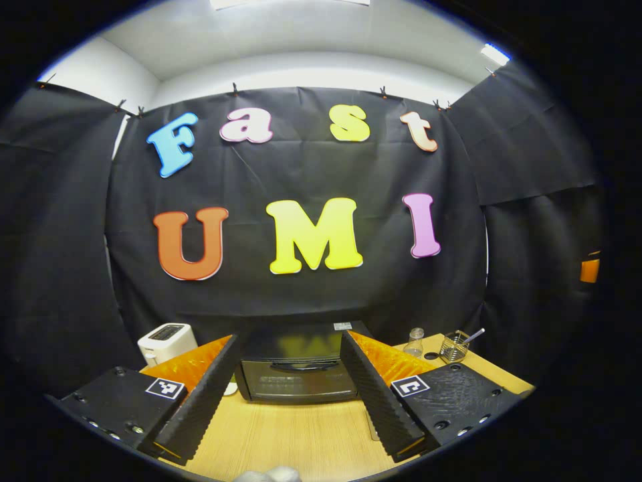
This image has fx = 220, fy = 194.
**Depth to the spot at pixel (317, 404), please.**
Maybe 37.0 centimetres.

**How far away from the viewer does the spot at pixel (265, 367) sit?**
Approximately 35.2 centimetres.

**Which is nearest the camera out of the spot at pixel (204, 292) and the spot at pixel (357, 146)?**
Should be the spot at pixel (204, 292).

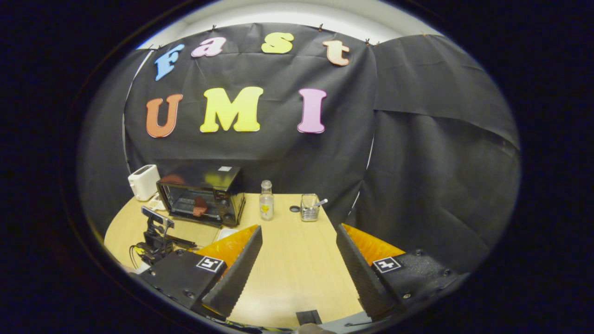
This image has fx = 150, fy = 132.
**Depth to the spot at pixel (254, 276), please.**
Maybe 30.9 centimetres.

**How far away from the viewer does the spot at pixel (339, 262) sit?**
Approximately 37.7 centimetres.

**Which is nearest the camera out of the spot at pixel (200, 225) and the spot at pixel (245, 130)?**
Should be the spot at pixel (200, 225).

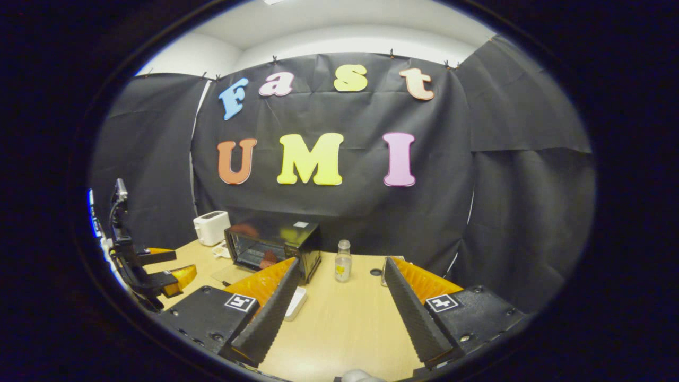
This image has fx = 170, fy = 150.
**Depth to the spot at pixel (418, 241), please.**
Maybe 79.9 centimetres.

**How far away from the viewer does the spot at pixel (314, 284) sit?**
Approximately 52.5 centimetres.

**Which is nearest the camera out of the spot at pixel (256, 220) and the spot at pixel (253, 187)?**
Should be the spot at pixel (256, 220).

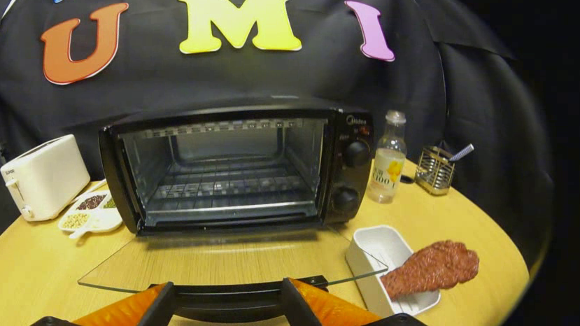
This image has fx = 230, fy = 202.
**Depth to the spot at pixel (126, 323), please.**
Maybe 5.6 centimetres.

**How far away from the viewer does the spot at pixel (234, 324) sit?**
Approximately 15.7 centimetres.

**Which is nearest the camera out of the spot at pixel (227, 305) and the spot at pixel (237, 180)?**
Should be the spot at pixel (227, 305).

